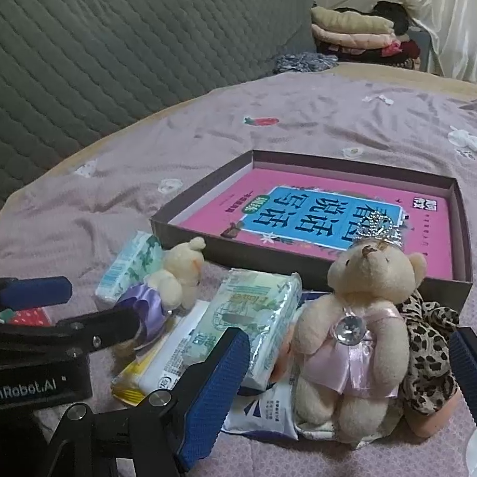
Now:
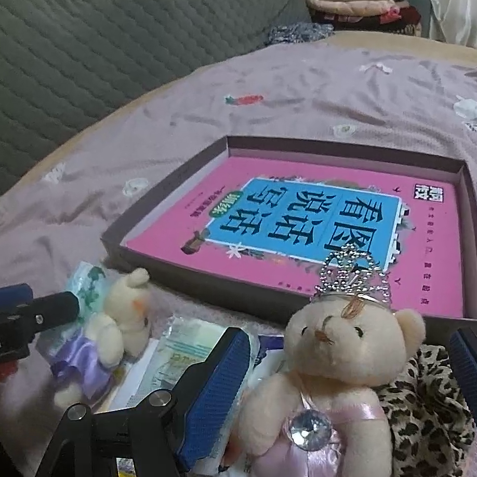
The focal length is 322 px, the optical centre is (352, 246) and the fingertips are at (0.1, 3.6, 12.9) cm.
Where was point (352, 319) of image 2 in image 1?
[382, 251]
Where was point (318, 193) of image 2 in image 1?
[333, 200]
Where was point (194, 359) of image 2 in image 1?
[254, 295]
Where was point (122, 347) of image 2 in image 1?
[181, 295]
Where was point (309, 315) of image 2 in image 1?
[350, 252]
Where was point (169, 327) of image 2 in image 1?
[229, 277]
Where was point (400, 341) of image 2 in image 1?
[412, 272]
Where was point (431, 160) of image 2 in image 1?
[427, 178]
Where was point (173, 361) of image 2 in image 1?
[234, 299]
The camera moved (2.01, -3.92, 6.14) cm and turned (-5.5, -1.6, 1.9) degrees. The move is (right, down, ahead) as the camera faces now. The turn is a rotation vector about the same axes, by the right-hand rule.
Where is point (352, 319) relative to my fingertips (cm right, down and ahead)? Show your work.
Match in image 1: (382, 251)
Lens distortion: small
With the camera's turn undone = (382, 251) rotated by (5.5, 1.6, -1.9) degrees = (391, 219)
Parallax in y = 219 - 319 = -100 px
Pixels from centre = 219 - 246 = -27 px
Depth = (focal length * move down - pixels from centre * move ahead) / parallax = (322 * (-3.92) - (-27) * 6.14) / (-100) = (-1262.24 - (-165.78)) / (-100) = -1096.46 / (-100) = 11.0 cm
Right of the camera = (x - centre x) * depth / focal length = (352 - 352) * 11.0 / 322 = 0.0 cm
Down from the camera = (y - centre y) * depth / focal length = (319 - 246) * 11.0 / 322 = 2.5 cm
From the fingertips = (right, down, depth) - fingertips = (0.0, 2.5, 11.0) - (0.1, 3.6, 12.9) = (-0.1, -1.1, -1.9) cm
Would closing now pinch that exact spot? maybe
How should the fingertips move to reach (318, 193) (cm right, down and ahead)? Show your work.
Match in image 1: (333, 200)
Lens distortion: small
With the camera's turn undone = (333, 200) rotated by (5.5, 1.6, -1.9) degrees = (340, 169)
Parallax in y = 169 - 193 = -24 px
Pixels from centre = 169 - 246 = -77 px
Depth = (focal length * move down - pixels from centre * move ahead) / parallax = (322 * (-3.92) - (-77) * 6.14) / (-24) = (-1262.24 - (-472.78)) / (-24) = -789.46 / (-24) = 32.9 cm
Right of the camera = (x - centre x) * depth / focal length = (318 - 352) * 32.9 / 322 = -3.5 cm
Down from the camera = (y - centre y) * depth / focal length = (193 - 246) * 32.9 / 322 = -5.4 cm
From the fingertips = (right, down, depth) - fingertips = (-3.5, -5.4, 32.9) - (0.1, 3.6, 12.9) = (-3.6, -9.0, 20.0) cm
Would closing now pinch that exact spot? no
